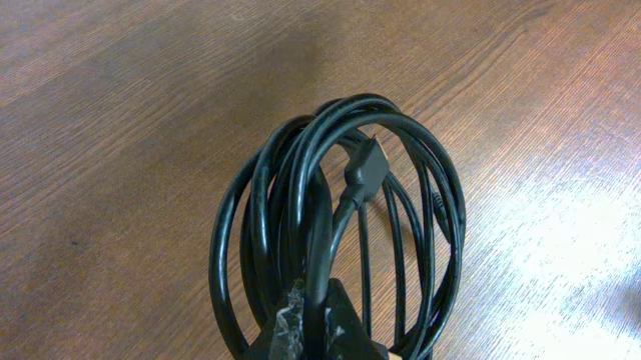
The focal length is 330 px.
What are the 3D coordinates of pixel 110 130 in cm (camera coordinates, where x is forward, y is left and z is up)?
(28.6, 18.7, 4.5)

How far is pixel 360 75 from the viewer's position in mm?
330

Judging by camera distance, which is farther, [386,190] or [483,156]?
[483,156]

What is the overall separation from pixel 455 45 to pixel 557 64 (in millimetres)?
117

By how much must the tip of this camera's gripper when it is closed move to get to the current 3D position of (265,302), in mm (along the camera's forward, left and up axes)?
(15, 18, -8)

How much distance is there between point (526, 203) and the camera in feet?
0.960

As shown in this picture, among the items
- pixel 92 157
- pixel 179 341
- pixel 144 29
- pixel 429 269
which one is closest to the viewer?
pixel 429 269

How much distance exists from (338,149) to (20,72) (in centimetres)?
30.3

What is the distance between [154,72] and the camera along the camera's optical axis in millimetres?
312

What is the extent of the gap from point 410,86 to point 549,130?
0.481ft

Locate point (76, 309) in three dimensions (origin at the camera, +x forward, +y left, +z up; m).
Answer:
(0.233, 0.177, -0.093)

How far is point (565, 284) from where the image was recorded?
0.268 m

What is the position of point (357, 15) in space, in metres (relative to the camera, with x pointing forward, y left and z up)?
(0.359, -0.039, 0.184)

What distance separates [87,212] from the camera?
0.259 metres

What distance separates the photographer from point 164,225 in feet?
0.853

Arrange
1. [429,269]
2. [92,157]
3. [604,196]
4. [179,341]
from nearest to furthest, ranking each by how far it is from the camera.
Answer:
1. [429,269]
2. [179,341]
3. [92,157]
4. [604,196]

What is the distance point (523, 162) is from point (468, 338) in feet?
0.562

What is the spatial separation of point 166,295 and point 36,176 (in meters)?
0.151

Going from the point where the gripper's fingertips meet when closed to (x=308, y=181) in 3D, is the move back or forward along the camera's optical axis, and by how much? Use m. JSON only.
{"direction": "forward", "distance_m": 0.017}

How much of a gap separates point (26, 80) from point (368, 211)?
33.4 cm

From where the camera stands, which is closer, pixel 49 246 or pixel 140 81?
pixel 49 246

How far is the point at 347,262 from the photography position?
261mm

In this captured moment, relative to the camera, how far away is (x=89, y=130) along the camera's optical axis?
285 mm

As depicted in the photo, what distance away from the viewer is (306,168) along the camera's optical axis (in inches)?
4.40

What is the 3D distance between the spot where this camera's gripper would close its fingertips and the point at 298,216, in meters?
0.026

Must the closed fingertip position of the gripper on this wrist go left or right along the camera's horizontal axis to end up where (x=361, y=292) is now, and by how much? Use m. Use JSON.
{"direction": "right", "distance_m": 0.032}

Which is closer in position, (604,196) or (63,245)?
(63,245)
